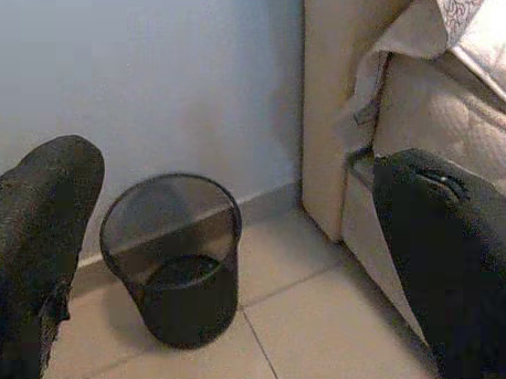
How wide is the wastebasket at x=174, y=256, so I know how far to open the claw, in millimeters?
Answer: My estimate is 238 millimeters.
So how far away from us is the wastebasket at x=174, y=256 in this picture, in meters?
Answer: 0.978 meters or so.
